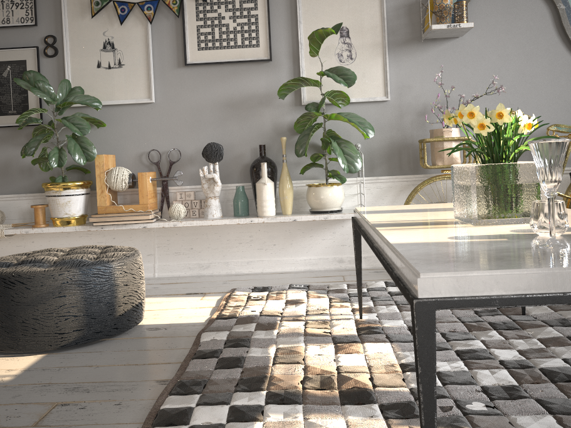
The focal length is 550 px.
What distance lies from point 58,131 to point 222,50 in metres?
1.16

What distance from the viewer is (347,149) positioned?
3.33 m

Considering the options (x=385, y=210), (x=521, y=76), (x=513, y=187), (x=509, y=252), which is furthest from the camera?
(x=521, y=76)

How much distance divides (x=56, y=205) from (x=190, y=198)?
815mm

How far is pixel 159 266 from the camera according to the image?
12.3 feet

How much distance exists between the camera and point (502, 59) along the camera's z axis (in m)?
3.54

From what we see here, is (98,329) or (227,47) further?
(227,47)

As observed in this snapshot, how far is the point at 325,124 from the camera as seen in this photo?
3.63 m

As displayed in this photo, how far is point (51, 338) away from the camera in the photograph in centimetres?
225

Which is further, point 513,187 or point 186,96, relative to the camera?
point 186,96

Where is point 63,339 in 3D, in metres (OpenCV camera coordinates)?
(-0.88, 0.50, 2.27)

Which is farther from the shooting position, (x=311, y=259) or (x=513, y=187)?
(x=311, y=259)

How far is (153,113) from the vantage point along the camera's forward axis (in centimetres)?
367

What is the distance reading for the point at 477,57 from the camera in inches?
139

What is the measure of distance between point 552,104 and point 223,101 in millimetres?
2156

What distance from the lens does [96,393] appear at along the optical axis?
1856 mm

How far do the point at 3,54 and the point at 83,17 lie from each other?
596mm

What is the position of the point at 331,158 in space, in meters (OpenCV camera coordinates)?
(0.28, -0.34, 3.43)

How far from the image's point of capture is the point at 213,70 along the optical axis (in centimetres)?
363

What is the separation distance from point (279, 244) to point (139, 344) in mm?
1531

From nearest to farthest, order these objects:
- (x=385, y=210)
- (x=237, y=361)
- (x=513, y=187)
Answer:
(x=513, y=187), (x=237, y=361), (x=385, y=210)

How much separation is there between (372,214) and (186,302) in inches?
53.3

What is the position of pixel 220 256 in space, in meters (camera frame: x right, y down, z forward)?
(-0.43, 0.28, 3.74)
